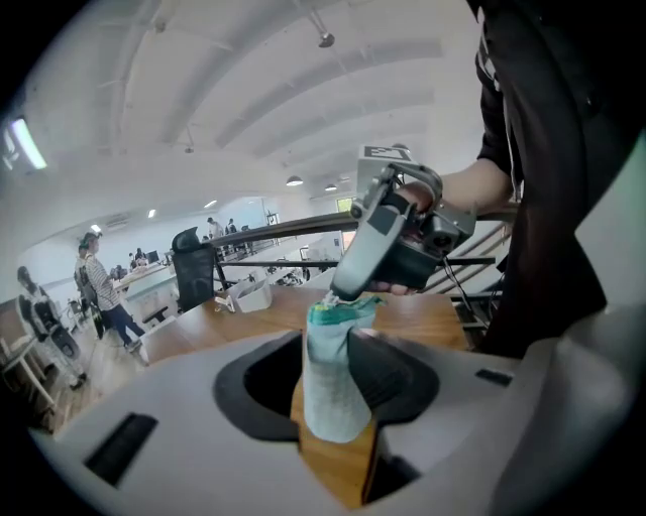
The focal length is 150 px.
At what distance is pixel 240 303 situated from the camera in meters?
0.503

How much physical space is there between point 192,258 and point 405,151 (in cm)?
138.1

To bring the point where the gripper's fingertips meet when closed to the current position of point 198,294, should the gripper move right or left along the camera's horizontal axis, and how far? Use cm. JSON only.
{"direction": "left", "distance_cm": 96.7}

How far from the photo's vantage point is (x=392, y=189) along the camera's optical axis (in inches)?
5.33

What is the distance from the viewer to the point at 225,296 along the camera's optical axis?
0.679 metres

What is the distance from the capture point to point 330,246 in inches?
286.75

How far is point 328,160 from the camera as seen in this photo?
5.192 m

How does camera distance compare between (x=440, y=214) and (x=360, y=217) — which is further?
(x=360, y=217)

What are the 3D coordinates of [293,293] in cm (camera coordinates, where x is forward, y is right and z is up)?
(61.5, -12.9, -16.3)

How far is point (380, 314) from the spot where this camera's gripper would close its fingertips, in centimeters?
34.6

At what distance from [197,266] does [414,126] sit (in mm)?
5580

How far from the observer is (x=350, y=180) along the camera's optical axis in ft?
19.734

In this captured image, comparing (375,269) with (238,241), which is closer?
(375,269)

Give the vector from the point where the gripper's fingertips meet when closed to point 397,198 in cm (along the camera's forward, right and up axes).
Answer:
(2.1, 6.2, 10.8)

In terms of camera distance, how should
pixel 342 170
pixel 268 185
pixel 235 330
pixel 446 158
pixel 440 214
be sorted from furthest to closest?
pixel 342 170, pixel 268 185, pixel 446 158, pixel 235 330, pixel 440 214

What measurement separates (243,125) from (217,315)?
4402 mm

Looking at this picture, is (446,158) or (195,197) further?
(446,158)

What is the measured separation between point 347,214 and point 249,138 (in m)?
4.672

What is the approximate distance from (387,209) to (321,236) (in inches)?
287.05

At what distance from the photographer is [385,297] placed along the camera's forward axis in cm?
47.3

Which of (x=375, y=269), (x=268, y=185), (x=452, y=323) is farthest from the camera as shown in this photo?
(x=268, y=185)

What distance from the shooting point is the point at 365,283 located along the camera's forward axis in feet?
0.343

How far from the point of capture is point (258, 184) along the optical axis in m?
4.735

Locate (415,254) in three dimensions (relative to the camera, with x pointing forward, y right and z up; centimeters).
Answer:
(13.3, 8.8, 0.0)

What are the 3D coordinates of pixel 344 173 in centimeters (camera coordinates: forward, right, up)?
(588.0, 86.9, 341.7)

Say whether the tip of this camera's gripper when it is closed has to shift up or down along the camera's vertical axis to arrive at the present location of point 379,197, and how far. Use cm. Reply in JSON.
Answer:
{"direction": "up", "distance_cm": 10.6}

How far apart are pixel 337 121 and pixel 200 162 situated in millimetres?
3812
